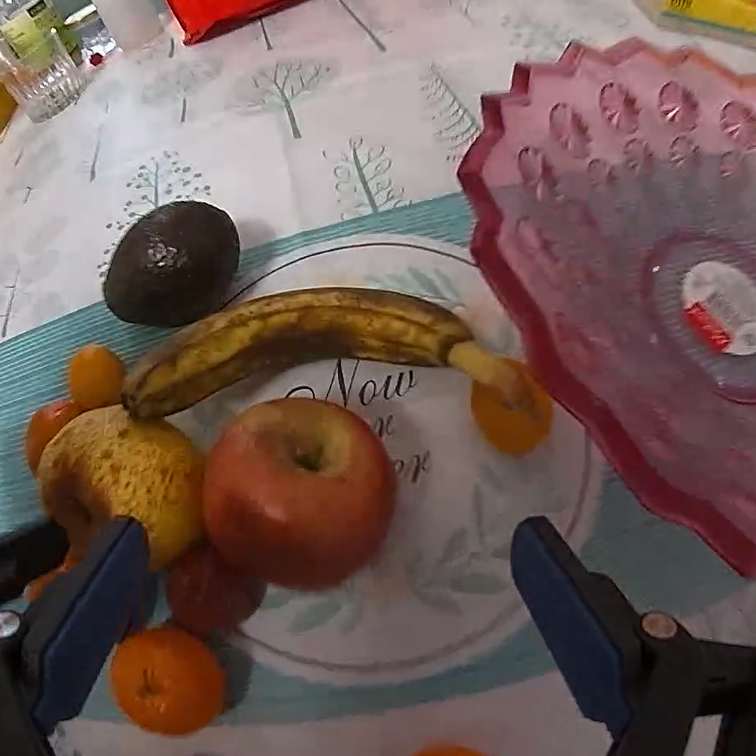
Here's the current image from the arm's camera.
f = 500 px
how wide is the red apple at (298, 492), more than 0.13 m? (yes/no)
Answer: No.
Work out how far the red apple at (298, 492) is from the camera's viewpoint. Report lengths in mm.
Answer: 147 mm.
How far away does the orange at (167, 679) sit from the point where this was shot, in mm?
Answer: 143 mm.
